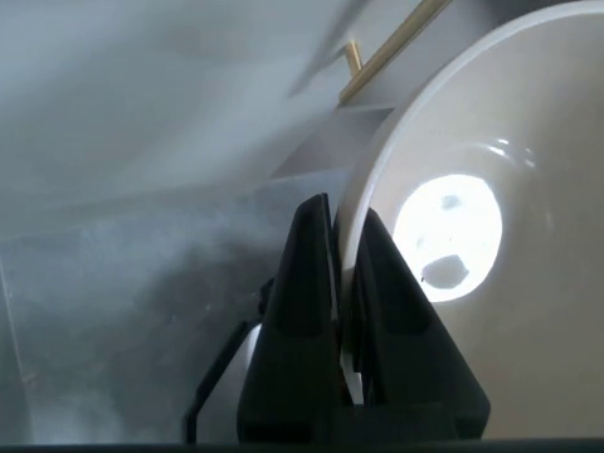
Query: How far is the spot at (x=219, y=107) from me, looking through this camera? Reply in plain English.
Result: The camera is 31.9 cm from the spot at (x=219, y=107).
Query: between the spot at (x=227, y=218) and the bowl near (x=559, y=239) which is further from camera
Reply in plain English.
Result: The spot at (x=227, y=218) is deeper.
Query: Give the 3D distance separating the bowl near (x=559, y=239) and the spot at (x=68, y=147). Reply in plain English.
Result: Somewhere around 33.7 cm.
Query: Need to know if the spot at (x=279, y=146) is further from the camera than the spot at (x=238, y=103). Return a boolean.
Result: true
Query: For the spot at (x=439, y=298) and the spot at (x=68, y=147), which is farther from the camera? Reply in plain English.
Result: The spot at (x=68, y=147) is more distant.
